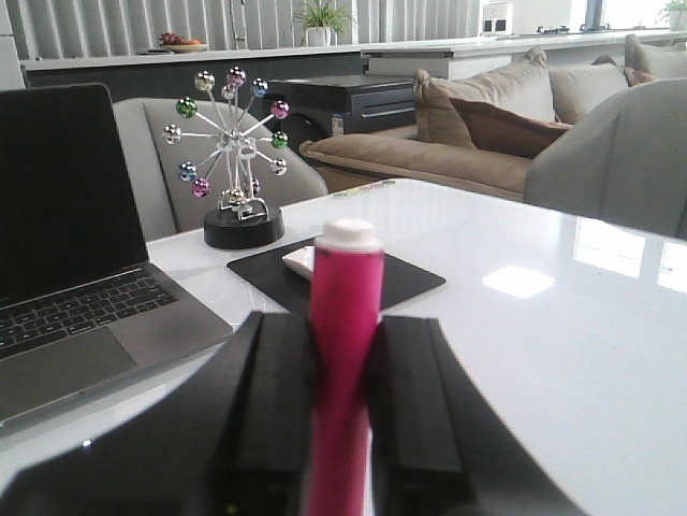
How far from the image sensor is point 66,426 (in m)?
0.36

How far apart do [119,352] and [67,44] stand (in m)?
3.37

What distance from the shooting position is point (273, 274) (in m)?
0.58

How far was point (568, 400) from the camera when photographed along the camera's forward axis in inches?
14.69

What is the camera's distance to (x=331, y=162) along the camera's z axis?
1.64 m

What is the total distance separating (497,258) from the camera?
0.61 metres

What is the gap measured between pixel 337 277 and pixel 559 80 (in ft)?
7.87

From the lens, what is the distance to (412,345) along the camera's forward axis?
0.10 meters

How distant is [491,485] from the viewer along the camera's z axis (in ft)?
0.22

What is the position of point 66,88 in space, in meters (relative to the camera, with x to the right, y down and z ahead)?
(-0.283, -0.148, 0.541)

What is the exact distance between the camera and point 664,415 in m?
0.35

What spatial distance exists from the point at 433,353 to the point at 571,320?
42.3 cm

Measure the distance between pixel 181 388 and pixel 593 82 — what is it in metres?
2.63

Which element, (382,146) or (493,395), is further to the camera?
(382,146)

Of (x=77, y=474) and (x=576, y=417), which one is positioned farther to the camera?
(x=576, y=417)

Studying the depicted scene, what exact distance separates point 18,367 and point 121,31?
3416 millimetres

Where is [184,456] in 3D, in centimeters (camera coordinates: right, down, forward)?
(-2.0, 2.8, 6.7)

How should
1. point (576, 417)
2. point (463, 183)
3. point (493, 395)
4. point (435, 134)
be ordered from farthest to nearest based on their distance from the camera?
point (435, 134)
point (463, 183)
point (493, 395)
point (576, 417)

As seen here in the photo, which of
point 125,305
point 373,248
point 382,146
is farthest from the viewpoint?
point 382,146

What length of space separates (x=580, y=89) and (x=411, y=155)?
1.22 metres

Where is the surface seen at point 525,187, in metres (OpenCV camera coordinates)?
(0.335, -0.086, 0.976)

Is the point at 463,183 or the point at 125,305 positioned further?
the point at 463,183

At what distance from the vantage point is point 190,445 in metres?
0.07
